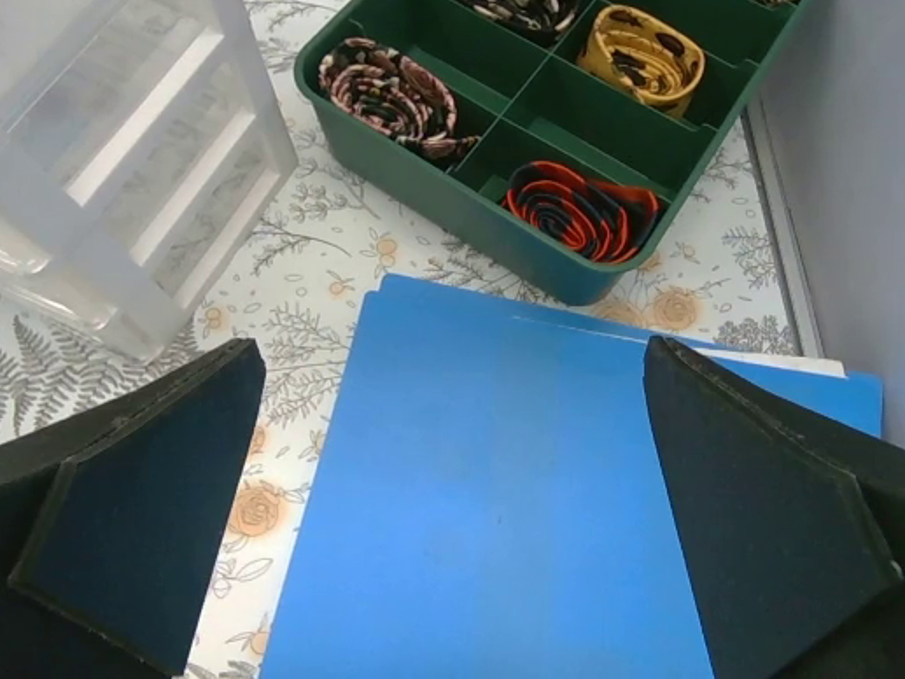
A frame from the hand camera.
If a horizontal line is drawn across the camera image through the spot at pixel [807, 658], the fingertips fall above it.
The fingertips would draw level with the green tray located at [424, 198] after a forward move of 22.9 cm.
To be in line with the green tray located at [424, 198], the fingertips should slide 2.0 cm to the left.
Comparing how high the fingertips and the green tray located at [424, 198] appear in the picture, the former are lower.
